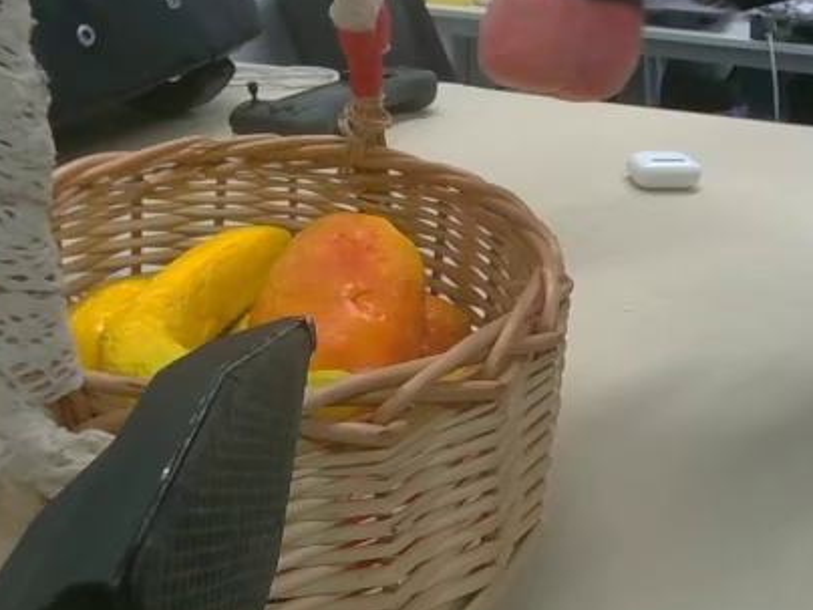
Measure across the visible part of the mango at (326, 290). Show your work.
Real size ≈ 5.3 cm
Edges: (264, 287), (423, 296)
Size in pixels = sqrt((423 - 264)^2 + (296 - 287)^2) = 159 px
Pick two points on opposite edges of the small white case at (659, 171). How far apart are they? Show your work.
Real size ≈ 5.3 cm
Edges: (628, 171), (699, 171)
Size in pixels = 699 - 628 = 71 px
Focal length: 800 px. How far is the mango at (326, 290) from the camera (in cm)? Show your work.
Distance from the camera = focal length * real size / size in pixels = 800 * 5.3 / 159 = 26.7 cm
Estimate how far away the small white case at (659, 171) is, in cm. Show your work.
Distance from the camera = focal length * real size / size in pixels = 800 * 5.3 / 71 = 59.7 cm
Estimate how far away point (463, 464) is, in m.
0.20
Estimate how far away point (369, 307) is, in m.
0.25
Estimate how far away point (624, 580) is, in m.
0.27
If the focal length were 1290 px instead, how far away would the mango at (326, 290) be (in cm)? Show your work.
Distance from the camera = focal length * real size / size in pixels = 1290 * 5.3 / 159 = 43.0 cm
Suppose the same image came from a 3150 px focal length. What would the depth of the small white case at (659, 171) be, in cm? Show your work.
Distance from the camera = focal length * real size / size in pixels = 3150 * 5.3 / 71 = 235.1 cm
